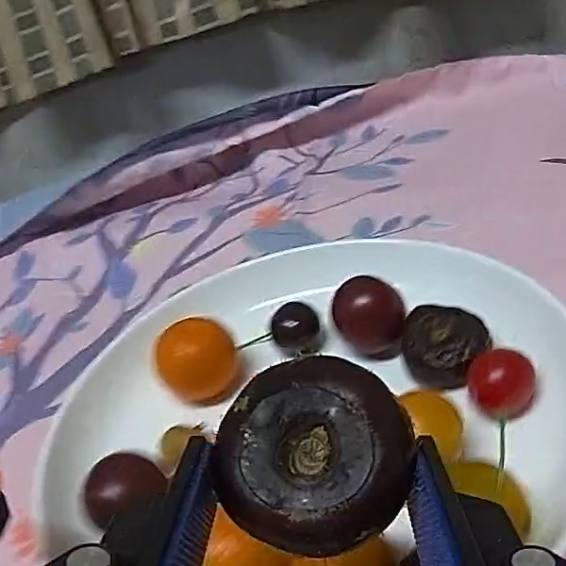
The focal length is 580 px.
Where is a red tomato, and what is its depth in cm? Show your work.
Position in the image: (500, 380)
Edges: (501, 348), (501, 419)
Size in the image = 419 - 348 = 71 px
Actual size ≈ 3.0 cm
Depth = focal length · actual size / size in the image = 580 · 3.0 / 71 = 24.5 cm
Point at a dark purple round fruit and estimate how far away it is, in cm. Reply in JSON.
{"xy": [123, 478], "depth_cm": 22.1}
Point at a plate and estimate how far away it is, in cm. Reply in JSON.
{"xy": [118, 406], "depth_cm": 29.9}
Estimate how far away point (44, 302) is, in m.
0.45
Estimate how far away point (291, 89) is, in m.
1.05
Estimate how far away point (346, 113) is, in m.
0.56
